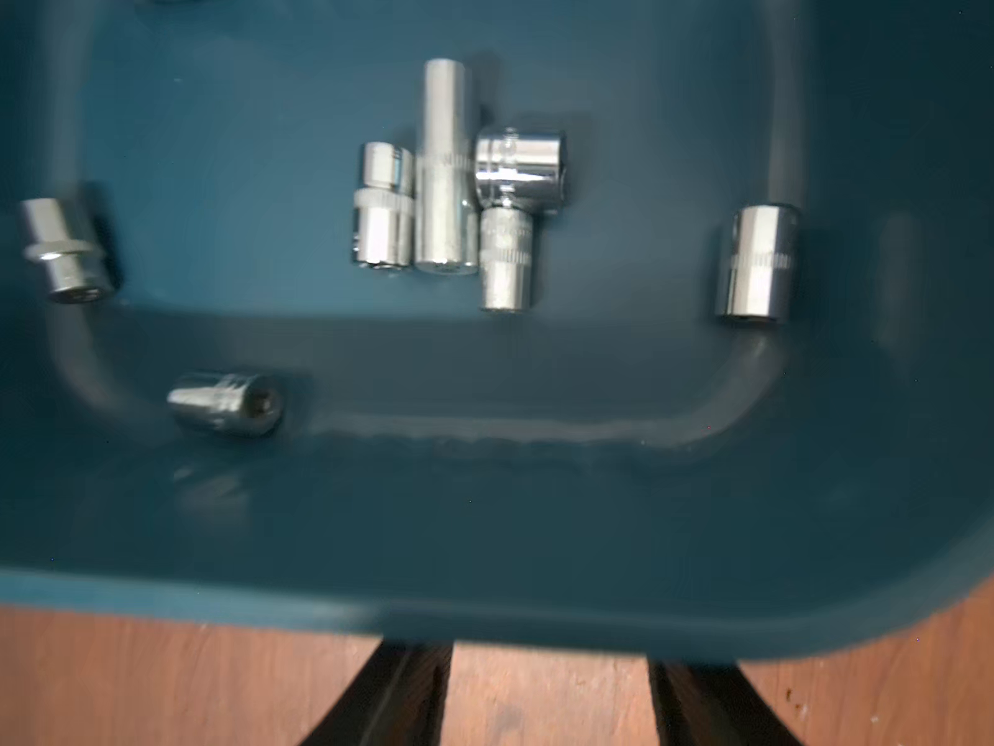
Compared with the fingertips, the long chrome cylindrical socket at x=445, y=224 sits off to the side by 3.0 centimeters to the left.
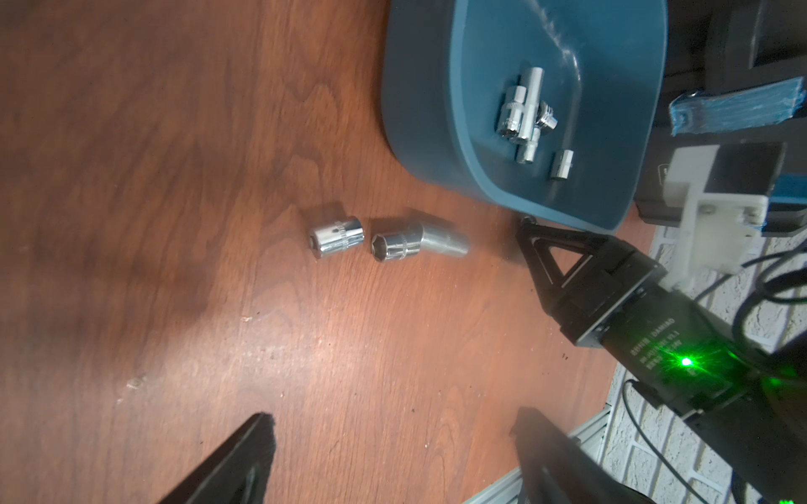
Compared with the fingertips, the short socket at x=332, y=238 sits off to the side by 3.3 centimeters to the left.
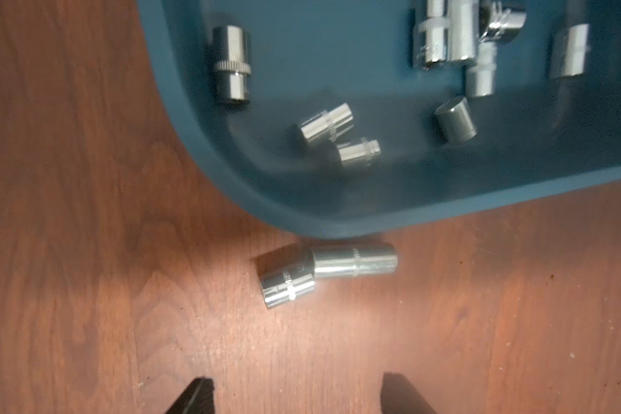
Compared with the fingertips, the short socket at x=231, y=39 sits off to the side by 2.9 centimeters to the left.
